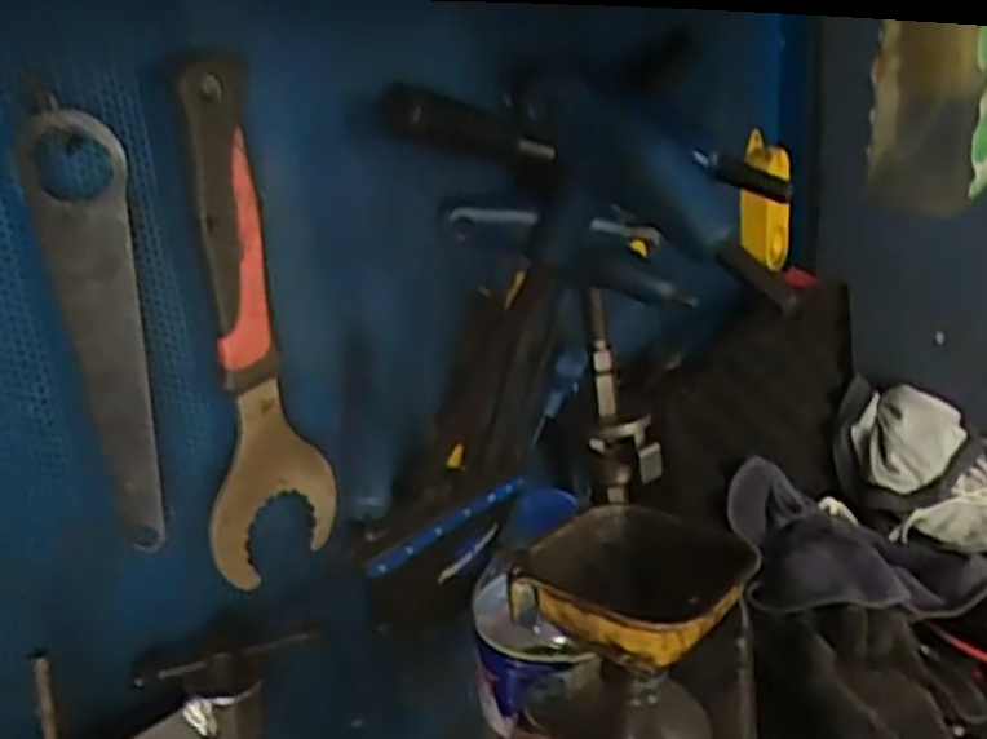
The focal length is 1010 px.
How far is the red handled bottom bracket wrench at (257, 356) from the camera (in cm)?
47.7
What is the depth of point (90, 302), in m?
0.409
